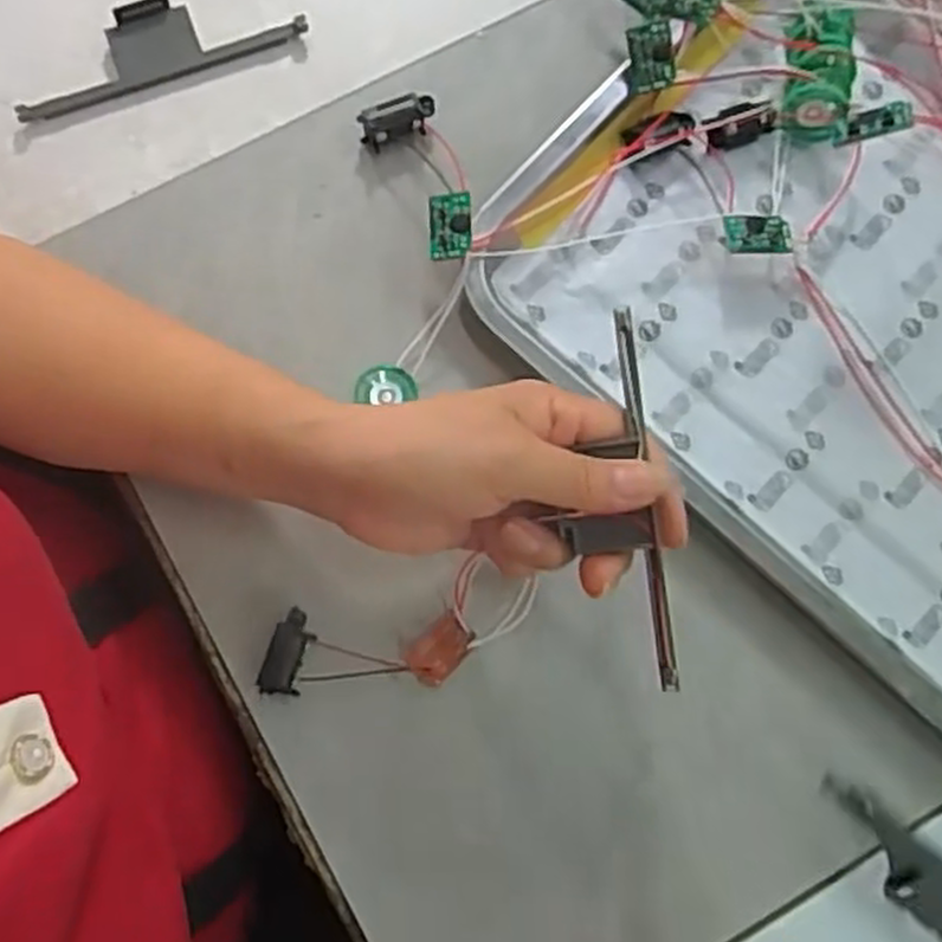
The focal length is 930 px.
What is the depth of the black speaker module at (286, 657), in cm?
37.7
